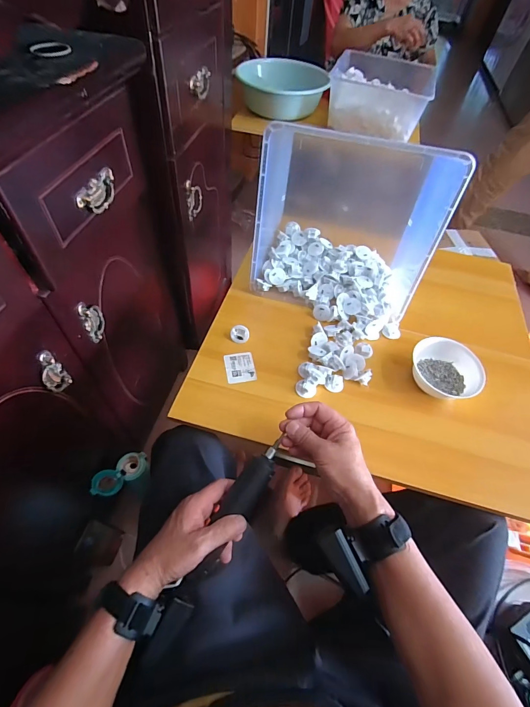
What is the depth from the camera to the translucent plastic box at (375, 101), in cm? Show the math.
Edges: (329, 76), (435, 95)
Actual size parallel to the image plane ≈ 32.6 cm
Size in the image = √((435 − 329)² + (95 − 76)²) = 108 px
Focal length ≈ 340 px
Distance from the camera = focal length × actual size ÷ size in the image = 340 × 32.6 ÷ 108 = 102.6 cm
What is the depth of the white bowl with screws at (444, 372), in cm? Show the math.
Edges: (411, 370), (485, 371)
Actual size parallel to the image plane ≈ 12.9 cm
Size in the image = √((485 − 411)² + (371 − 370)²) = 74 px
Distance from the camera = focal length × actual size ÷ size in the image = 340 × 12.9 ÷ 74 = 59.3 cm
